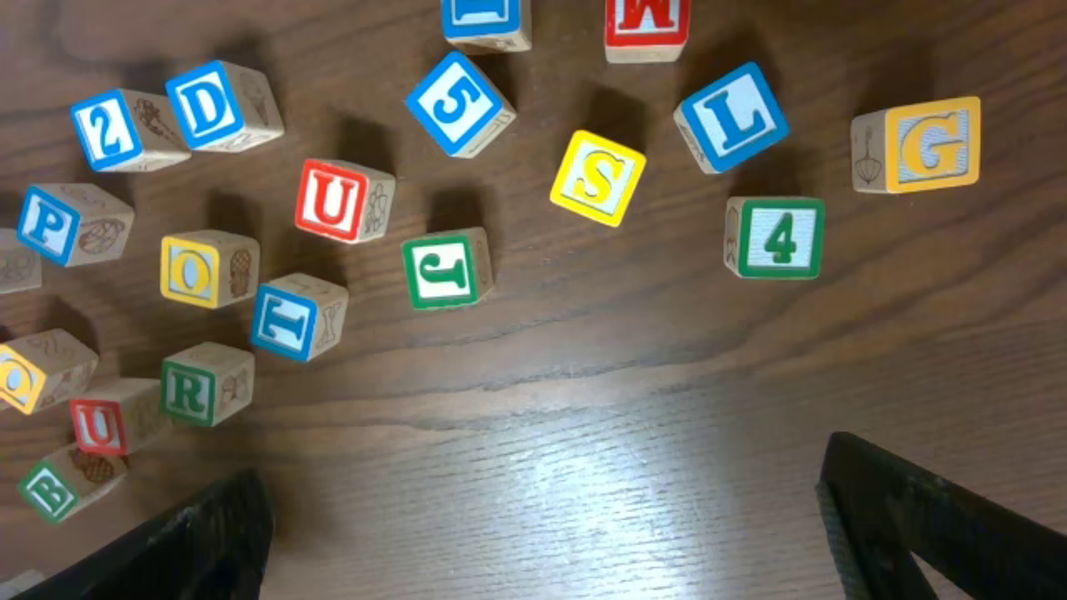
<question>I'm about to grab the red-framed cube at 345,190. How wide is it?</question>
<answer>1.6 in</answer>
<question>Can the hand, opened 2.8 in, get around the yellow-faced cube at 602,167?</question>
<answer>yep</answer>
